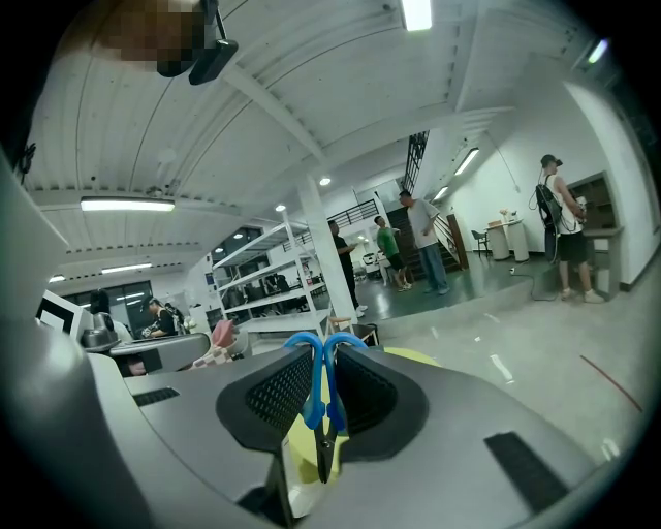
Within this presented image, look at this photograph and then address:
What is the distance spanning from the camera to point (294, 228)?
2.080 meters

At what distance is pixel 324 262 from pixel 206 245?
10.965ft

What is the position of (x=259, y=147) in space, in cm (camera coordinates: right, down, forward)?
(-81.4, -149.7, 155.1)

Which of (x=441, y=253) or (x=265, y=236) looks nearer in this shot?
(x=265, y=236)

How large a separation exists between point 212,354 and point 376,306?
96.22 inches

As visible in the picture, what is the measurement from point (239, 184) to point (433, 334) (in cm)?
346.6

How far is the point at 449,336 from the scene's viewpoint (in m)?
1.459

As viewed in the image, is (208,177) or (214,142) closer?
(214,142)

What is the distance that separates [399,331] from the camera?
190.2 centimetres

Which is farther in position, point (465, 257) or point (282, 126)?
point (465, 257)

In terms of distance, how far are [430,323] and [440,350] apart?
450 millimetres

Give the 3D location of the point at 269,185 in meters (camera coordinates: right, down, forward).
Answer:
(-0.952, -1.396, 2.347)

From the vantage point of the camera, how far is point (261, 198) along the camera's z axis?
2.423 meters

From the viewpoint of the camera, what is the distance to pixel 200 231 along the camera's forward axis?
296.7cm

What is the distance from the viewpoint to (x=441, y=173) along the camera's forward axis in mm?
3249

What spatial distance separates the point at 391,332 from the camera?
1943 mm

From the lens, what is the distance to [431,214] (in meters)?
2.026

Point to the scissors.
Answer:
(315, 387)
